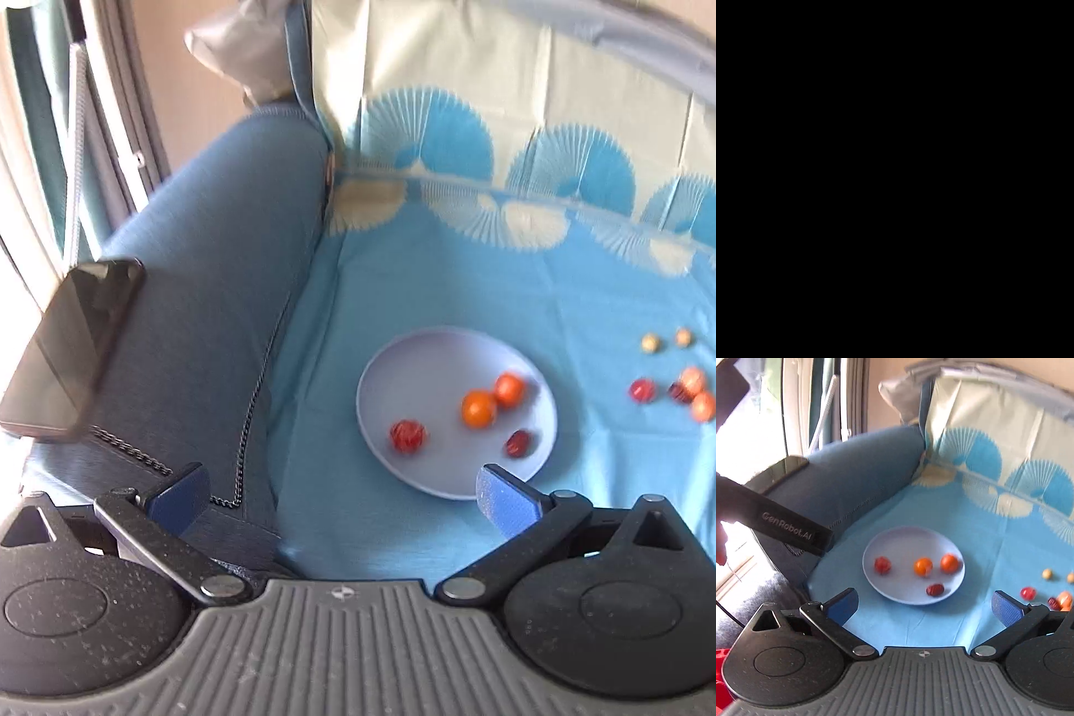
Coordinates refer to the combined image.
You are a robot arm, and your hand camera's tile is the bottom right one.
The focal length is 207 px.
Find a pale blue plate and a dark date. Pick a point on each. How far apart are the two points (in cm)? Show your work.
Pale blue plate: pixel (885, 539), depth ≈ 43.8 cm
Dark date: pixel (935, 589), depth ≈ 36.0 cm
Gap in the image plane ≈ 13.7 cm
Depth gap = 43.8 − 36.0 = 7.8 cm
Total distance = √(gap in the image plane² + depth gap²) = √(13.7² + 7.8²) = 15.8 cm
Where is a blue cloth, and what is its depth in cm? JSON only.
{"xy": [995, 551], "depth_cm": 48.9}
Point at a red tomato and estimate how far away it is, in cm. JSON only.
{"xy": [882, 565], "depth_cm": 37.8}
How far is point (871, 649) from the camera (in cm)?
5.8
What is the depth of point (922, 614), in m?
0.340
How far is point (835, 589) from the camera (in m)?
0.343
